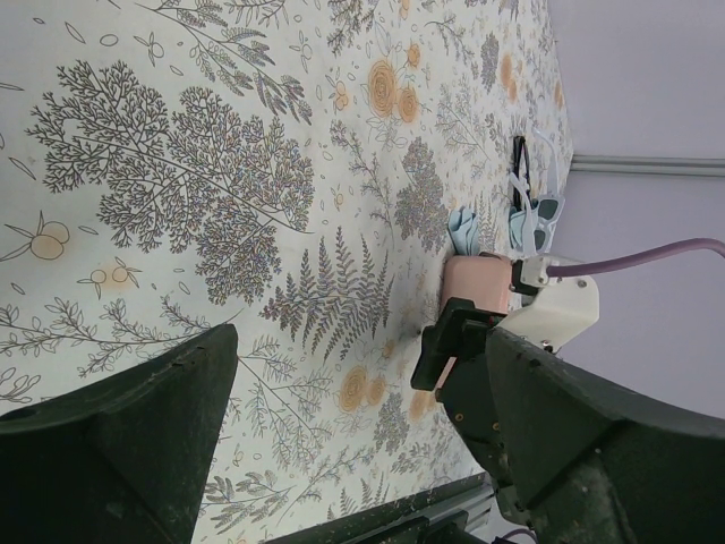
Between the surface at column 370, row 34 and the surface at column 101, row 188, the one more in the foreground is the surface at column 101, row 188.
The estimated distance from the surface at column 397, row 109 to the surface at column 648, row 129 is 73 cm.
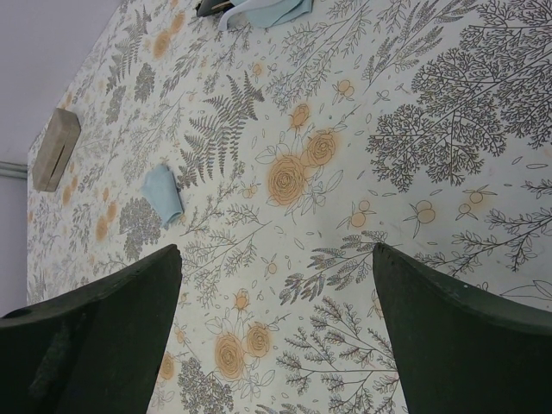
Between the surface at column 294, row 54 and the surface at column 417, row 398, the one more in the foreground is the surface at column 417, row 398.
The estimated distance from the surface at column 519, row 337 to the surface at column 213, row 382 is 32 cm.
